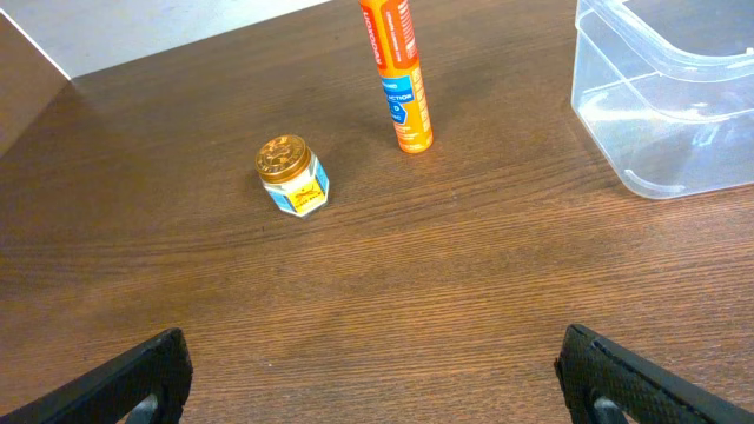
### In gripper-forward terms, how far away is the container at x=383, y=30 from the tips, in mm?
The forward distance from the fingertips along the gripper's axis to the container at x=383, y=30 is 182mm.

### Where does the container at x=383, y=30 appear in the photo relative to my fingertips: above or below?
The container at x=383, y=30 appears above the fingertips in the photo.

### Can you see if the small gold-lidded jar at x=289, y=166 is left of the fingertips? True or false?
true

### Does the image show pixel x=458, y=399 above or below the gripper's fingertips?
Pixel x=458, y=399 appears below the gripper's fingertips in the image.

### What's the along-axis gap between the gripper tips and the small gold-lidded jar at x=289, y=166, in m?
The approach-axis offset between the TCP and the small gold-lidded jar at x=289, y=166 is 0.178m.

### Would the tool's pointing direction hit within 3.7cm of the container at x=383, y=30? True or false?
false

